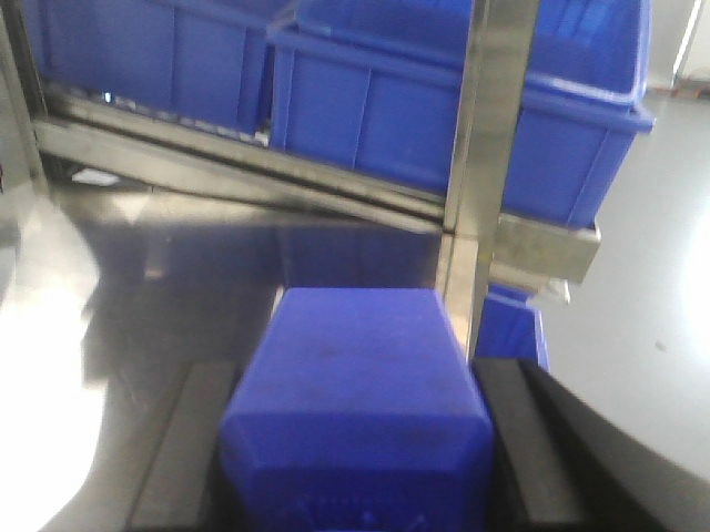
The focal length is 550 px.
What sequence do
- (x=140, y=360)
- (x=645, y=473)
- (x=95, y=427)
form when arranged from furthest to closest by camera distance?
1. (x=140, y=360)
2. (x=95, y=427)
3. (x=645, y=473)

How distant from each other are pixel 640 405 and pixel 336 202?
3.914 ft

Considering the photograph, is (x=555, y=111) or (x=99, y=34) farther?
(x=99, y=34)

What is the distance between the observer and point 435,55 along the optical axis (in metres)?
0.65

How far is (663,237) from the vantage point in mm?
2291

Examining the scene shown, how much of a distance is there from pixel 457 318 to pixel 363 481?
459 mm

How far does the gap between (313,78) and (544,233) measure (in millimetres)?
350

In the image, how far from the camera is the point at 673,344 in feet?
5.59

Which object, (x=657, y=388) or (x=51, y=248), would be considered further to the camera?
(x=657, y=388)

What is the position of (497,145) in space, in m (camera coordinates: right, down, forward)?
(0.158, -0.114, 0.606)

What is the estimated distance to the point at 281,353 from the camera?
3.91 inches

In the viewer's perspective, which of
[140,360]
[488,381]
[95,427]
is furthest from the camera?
[140,360]

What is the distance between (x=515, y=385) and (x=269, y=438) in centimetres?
4.5

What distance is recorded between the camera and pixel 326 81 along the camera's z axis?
690mm

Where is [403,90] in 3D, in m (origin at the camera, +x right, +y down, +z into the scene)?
(0.060, -0.194, 0.672)

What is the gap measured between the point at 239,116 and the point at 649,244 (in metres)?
2.00

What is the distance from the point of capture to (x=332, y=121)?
2.351ft

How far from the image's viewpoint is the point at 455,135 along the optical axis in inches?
24.37

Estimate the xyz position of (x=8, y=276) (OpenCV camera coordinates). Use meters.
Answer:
(-0.341, 0.028, 0.544)

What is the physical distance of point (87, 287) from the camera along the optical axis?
1.756 ft

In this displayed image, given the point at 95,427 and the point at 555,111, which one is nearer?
the point at 95,427

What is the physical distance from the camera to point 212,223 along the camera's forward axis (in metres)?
0.67

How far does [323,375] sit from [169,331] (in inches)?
16.85
